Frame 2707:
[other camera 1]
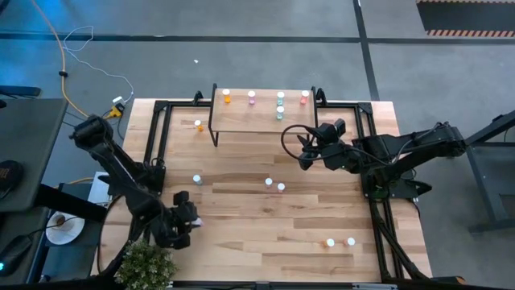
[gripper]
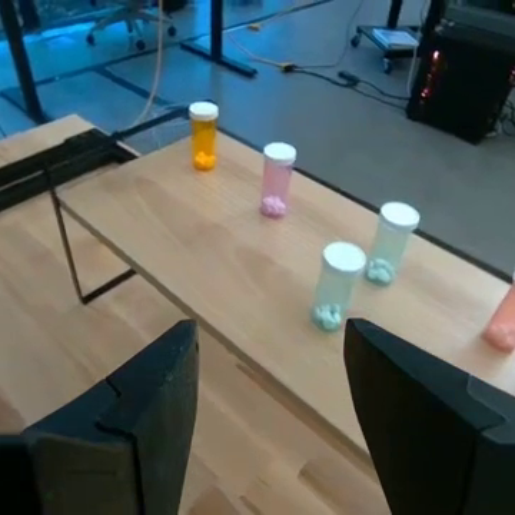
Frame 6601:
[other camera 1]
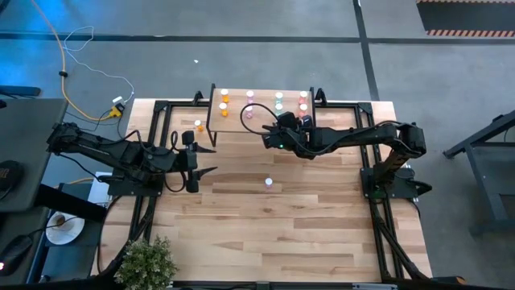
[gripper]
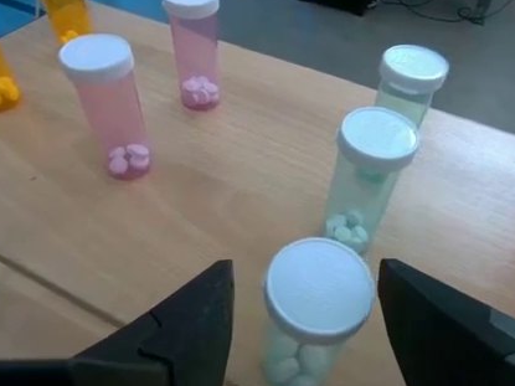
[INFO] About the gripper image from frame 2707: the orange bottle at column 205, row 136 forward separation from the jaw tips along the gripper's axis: 0.362 m
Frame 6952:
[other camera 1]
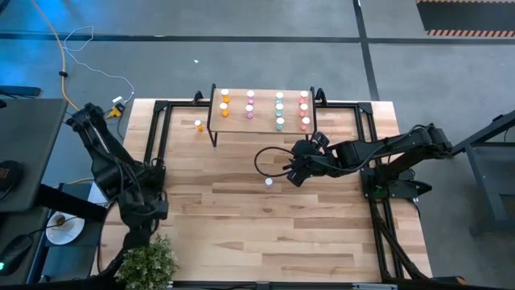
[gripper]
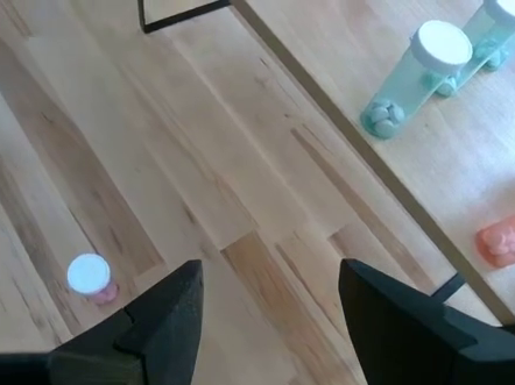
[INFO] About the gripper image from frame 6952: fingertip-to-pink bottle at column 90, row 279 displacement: Left: 0.109 m, then down: 0.072 m, then forward: 0.116 m
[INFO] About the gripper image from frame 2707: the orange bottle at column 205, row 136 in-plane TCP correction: Left: 0.041 m, then up: 0.008 m
